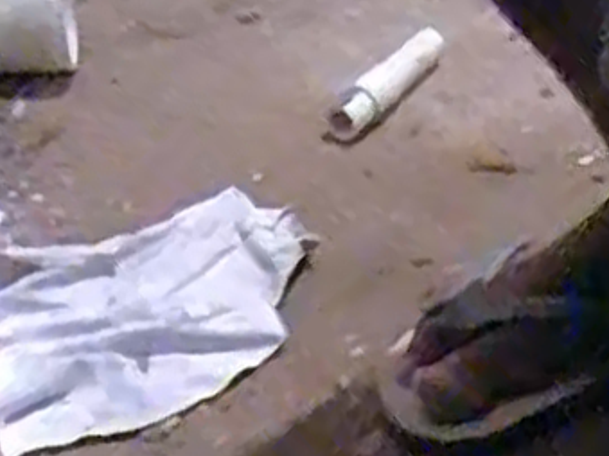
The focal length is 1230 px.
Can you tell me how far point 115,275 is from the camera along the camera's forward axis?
0.720 meters

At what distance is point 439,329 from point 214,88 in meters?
0.387

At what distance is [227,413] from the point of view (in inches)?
25.40

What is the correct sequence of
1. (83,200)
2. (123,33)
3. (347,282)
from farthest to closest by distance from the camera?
(123,33) → (83,200) → (347,282)

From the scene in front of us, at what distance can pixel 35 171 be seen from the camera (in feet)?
2.780

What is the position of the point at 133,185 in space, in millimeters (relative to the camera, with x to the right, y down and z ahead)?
(-117, -29, 864)

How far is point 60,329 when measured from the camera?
2.271 ft

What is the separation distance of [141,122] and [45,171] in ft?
0.310

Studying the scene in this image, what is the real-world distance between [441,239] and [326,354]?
13.6 centimetres

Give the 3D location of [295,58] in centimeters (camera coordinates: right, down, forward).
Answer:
(-0.7, -13.8, 100.6)

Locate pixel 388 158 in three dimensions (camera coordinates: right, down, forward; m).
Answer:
(0.057, -0.047, 0.833)

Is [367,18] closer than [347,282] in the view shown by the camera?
No

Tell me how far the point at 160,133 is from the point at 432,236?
0.791 ft

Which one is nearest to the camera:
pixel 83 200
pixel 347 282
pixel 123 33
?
pixel 347 282

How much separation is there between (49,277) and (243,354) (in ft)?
0.413

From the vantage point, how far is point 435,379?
0.620 m

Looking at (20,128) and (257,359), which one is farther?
(20,128)

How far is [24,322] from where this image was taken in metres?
0.700

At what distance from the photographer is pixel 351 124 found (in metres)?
0.861

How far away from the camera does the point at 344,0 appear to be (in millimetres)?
1064

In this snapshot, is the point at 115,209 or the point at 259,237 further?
the point at 115,209

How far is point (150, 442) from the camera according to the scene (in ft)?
2.064

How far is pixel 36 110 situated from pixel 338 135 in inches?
8.56
